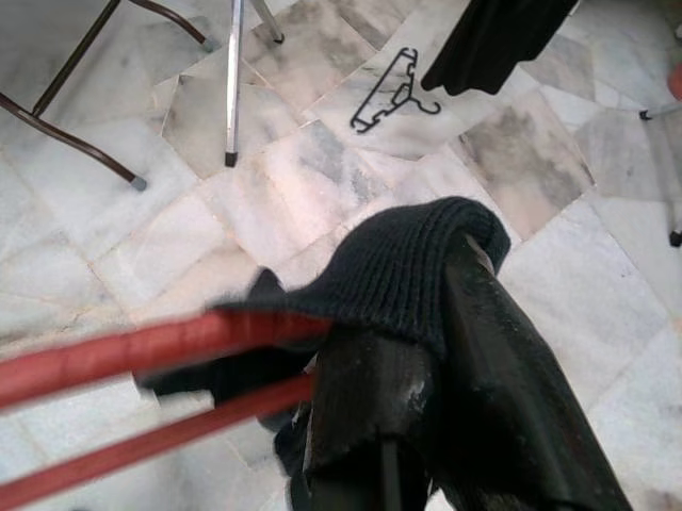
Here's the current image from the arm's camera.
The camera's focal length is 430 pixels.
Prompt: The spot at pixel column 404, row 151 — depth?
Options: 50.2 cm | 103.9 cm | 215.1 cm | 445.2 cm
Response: 103.9 cm

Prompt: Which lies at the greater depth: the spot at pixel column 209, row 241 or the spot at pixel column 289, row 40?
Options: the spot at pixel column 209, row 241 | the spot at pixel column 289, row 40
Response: the spot at pixel column 289, row 40

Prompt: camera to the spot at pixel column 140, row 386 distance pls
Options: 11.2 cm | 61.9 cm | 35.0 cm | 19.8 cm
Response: 11.2 cm

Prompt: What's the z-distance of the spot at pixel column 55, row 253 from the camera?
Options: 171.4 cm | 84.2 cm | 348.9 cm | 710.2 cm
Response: 84.2 cm

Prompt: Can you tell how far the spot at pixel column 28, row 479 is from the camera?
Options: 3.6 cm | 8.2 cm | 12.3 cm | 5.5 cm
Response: 12.3 cm

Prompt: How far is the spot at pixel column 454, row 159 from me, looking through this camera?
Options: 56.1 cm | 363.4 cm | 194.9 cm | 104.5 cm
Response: 104.5 cm

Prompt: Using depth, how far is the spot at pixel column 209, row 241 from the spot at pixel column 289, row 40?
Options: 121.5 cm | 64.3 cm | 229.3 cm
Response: 64.3 cm

